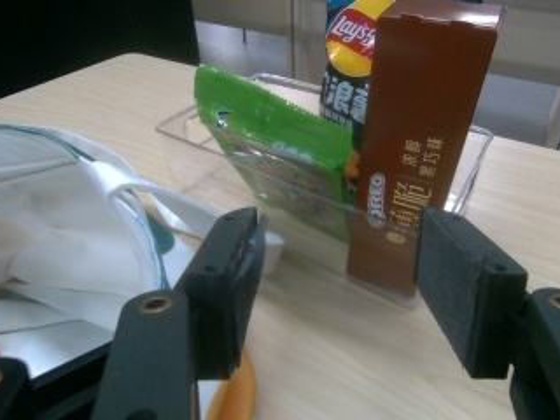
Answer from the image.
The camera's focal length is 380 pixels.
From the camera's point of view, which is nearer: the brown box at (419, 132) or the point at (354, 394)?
the brown box at (419, 132)
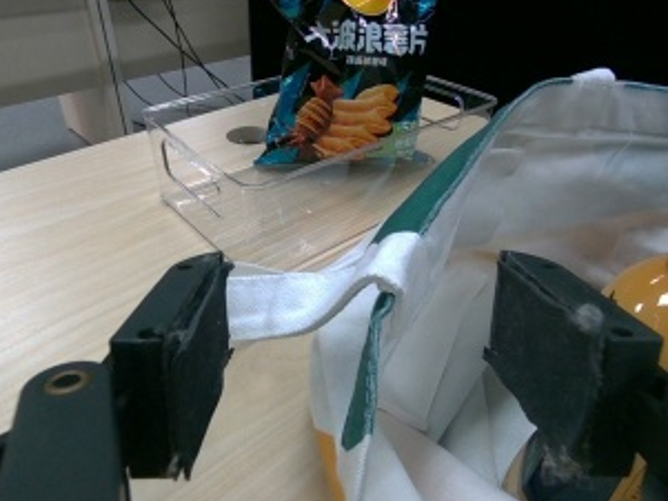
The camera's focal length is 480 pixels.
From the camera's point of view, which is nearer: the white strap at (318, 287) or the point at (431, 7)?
the white strap at (318, 287)
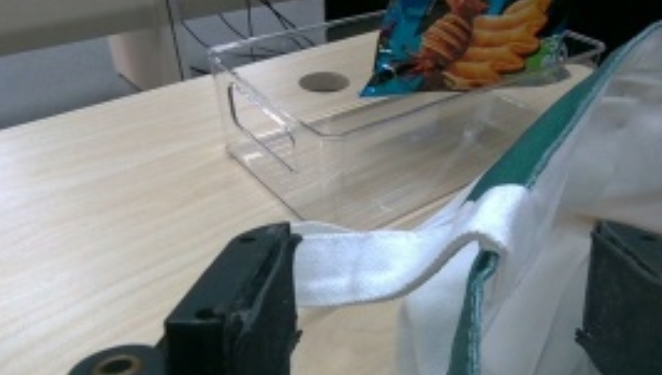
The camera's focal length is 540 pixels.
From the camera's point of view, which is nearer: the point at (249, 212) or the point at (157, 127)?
the point at (249, 212)
